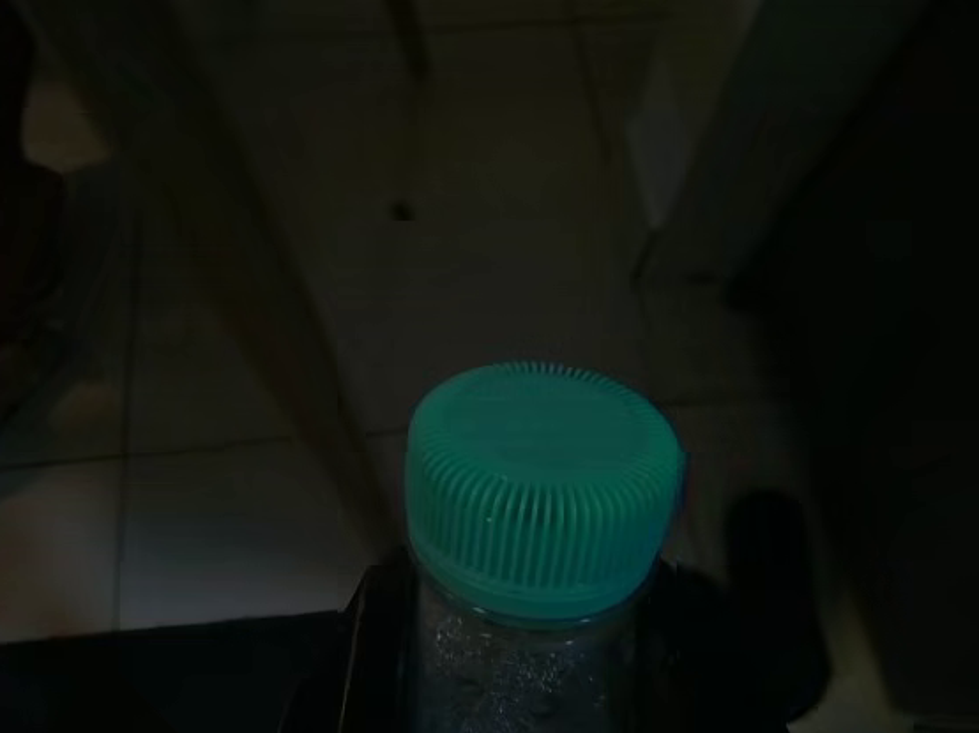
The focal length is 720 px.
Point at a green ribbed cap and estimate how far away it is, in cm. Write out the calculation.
Position in the image: (543, 467)
Opposite edges: (406, 467), (673, 514)
Span in pixels = sqrt((673 - 406)^2 + (514 - 467)^2) = 271 px
Physical span: about 2.7 cm
Distance = focal length * physical span / span in pixels = 720 * 2.7 / 271 = 7.2 cm
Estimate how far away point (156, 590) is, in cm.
66.4
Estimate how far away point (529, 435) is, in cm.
7.2
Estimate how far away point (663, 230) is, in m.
0.74
